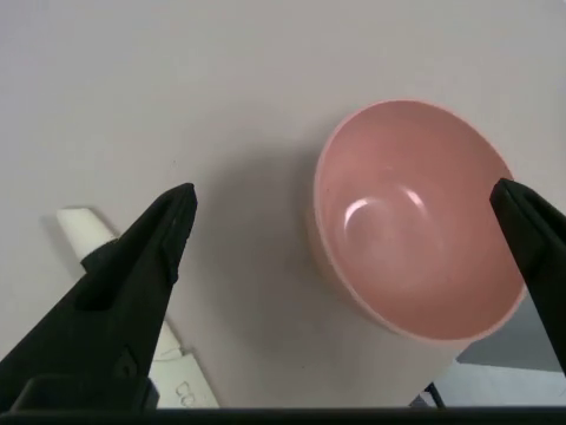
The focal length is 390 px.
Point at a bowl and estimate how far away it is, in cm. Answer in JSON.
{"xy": [416, 260], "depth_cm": 29.2}
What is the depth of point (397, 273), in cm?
28.7
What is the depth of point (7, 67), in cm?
24.9
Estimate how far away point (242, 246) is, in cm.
26.5
